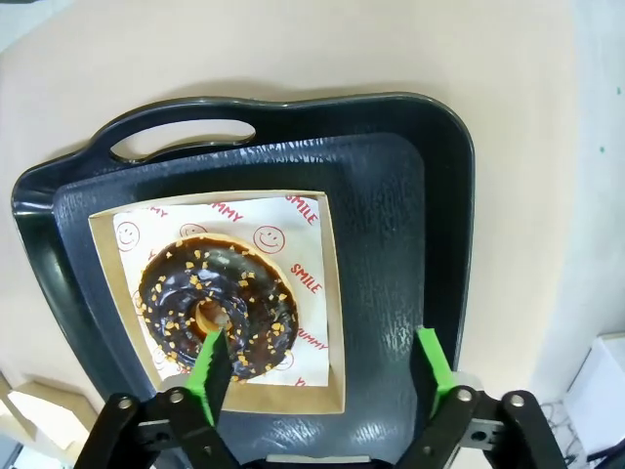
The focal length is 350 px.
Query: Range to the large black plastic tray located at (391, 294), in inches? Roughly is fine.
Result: 8 in or so.
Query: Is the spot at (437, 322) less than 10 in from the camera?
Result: Yes
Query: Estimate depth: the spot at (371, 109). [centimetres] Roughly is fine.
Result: Approximately 15 cm.
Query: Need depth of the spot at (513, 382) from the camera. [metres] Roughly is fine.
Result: Roughly 0.24 m.
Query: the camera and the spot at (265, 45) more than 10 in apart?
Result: No
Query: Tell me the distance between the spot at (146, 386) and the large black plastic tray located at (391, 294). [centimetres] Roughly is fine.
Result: Looks like 22 cm.
